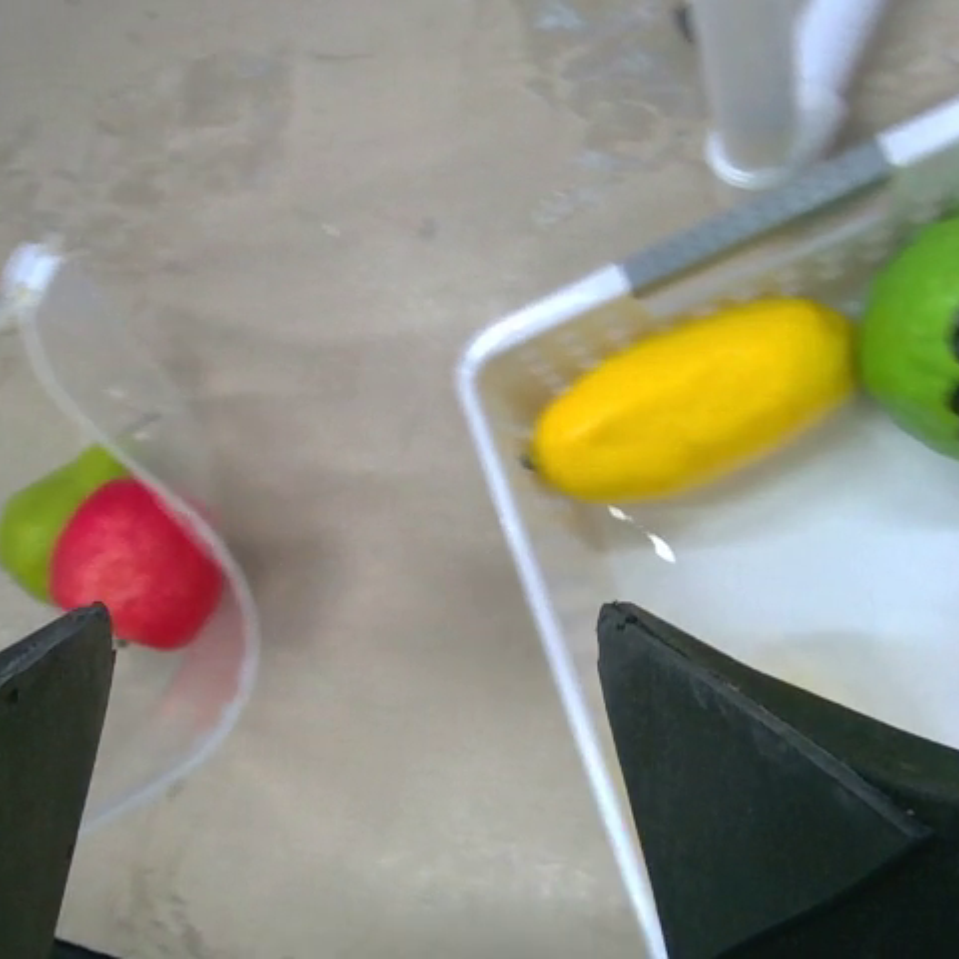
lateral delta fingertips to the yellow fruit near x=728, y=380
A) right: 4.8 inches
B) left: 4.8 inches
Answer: A
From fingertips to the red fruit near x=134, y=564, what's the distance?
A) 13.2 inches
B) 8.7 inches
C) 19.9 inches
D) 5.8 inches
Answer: B
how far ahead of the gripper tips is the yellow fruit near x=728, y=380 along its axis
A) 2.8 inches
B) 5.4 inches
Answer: B
